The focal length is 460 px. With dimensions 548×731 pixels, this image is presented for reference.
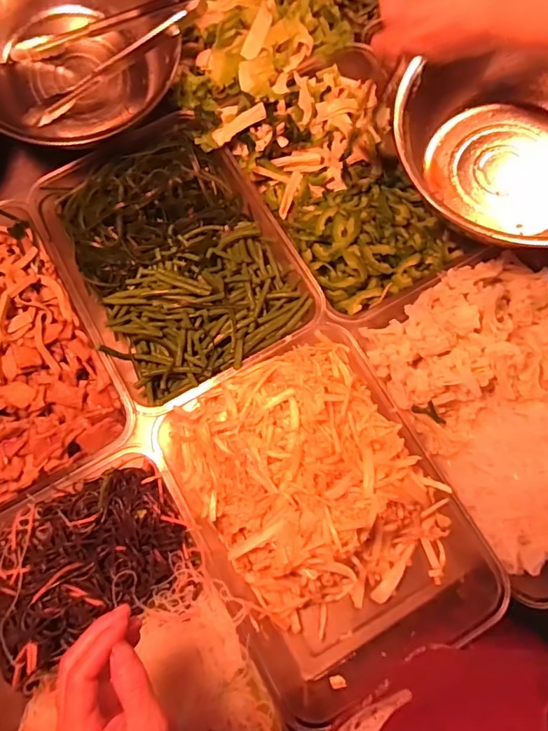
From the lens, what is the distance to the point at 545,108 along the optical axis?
565mm

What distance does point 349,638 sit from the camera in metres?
0.503

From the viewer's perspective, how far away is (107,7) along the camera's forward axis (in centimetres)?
61.1

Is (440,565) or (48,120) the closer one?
(440,565)

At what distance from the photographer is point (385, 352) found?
1.702ft

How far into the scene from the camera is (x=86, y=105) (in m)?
0.626

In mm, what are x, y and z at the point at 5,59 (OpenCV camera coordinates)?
(-360, -411, 596)

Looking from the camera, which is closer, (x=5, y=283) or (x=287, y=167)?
(x=5, y=283)

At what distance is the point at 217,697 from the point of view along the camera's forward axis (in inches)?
17.30

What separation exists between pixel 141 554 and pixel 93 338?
0.245 m

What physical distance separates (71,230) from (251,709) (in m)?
0.581

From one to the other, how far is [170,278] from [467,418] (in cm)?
37.3

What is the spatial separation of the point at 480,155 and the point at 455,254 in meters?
0.130

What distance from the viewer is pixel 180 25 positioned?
54.9 centimetres

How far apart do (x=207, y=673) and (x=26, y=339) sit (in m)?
0.405

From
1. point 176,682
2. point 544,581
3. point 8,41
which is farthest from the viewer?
point 8,41

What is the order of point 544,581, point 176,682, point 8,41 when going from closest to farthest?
point 176,682 → point 544,581 → point 8,41

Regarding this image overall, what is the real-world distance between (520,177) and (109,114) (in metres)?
0.548

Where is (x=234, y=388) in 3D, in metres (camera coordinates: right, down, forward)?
(-0.044, 0.026, 0.513)

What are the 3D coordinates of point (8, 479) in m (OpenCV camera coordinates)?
(-0.292, 0.126, 0.502)

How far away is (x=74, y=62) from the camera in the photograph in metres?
0.623

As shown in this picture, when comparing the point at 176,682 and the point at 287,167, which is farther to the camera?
the point at 287,167

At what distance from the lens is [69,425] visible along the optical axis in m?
0.538
